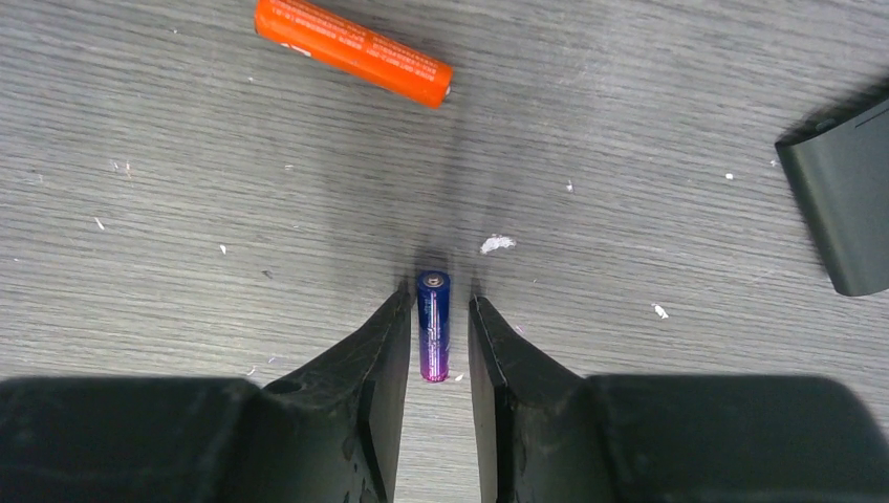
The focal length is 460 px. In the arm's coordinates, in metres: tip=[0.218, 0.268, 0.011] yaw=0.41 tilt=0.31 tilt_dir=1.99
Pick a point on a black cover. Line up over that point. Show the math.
Black cover: at (835, 161)
Going straight down, the gripper lands at: (437, 304)
Offset right in the picture ≈ 0.106 m
Offset up in the picture ≈ 0.052 m
Picture right, in the arm's axes = (cos(yaw), sin(yaw)) = (cos(0.41), sin(0.41)) = (0.917, 0.399)
Picture up, in the arm's axes = (-sin(yaw), cos(yaw)) = (-0.399, 0.917)
Move = offset right * picture right + offset up * picture up = 0.106 * (0.917, 0.399) + 0.052 * (-0.399, 0.917) = (0.076, 0.090) m
Target = tip + move = (0.218, 0.268) + (0.076, 0.090) = (0.294, 0.358) m
Length of the move = sqrt(0.076^2 + 0.090^2) = 0.118 m
Lined up to begin with (within 0.02 m)? 0.118 >= 0.02, so no
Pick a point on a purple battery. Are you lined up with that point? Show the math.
Purple battery: at (433, 282)
Going straight down, the gripper lands at: (437, 304)
Offset right in the picture ≈ -0.001 m
Offset up in the picture ≈ 0.012 m
Picture right, in the arm's axes = (cos(yaw), sin(yaw)) = (cos(0.41), sin(0.41)) = (0.917, 0.399)
Picture up, in the arm's axes = (-sin(yaw), cos(yaw)) = (-0.399, 0.917)
Move = offset right * picture right + offset up * picture up = -0.001 * (0.917, 0.399) + 0.012 * (-0.399, 0.917) = (-0.006, 0.011) m
Target = tip + move = (0.218, 0.268) + (-0.006, 0.011) = (0.212, 0.279) m
Length of the move = sqrt((-0.006)^2 + 0.011^2) = 0.013 m
Lined up (within 0.02 m)? 0.013 < 0.02, so yes
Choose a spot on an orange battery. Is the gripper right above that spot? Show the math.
Orange battery: at (295, 23)
Going straight down, the gripper lands at: (437, 304)
Offset right in the picture ≈ -0.029 m
Offset up in the picture ≈ 0.084 m
Picture right, in the arm's axes = (cos(yaw), sin(yaw)) = (cos(0.41), sin(0.41)) = (0.917, 0.399)
Picture up, in the arm's axes = (-sin(yaw), cos(yaw)) = (-0.399, 0.917)
Move = offset right * picture right + offset up * picture up = -0.029 * (0.917, 0.399) + 0.084 * (-0.399, 0.917) = (-0.060, 0.065) m
Target = tip + move = (0.218, 0.268) + (-0.060, 0.065) = (0.158, 0.333) m
Length of the move = sqrt((-0.060)^2 + 0.065^2) = 0.088 m
Lined up (within 0.02 m)? 0.088 >= 0.02, so no
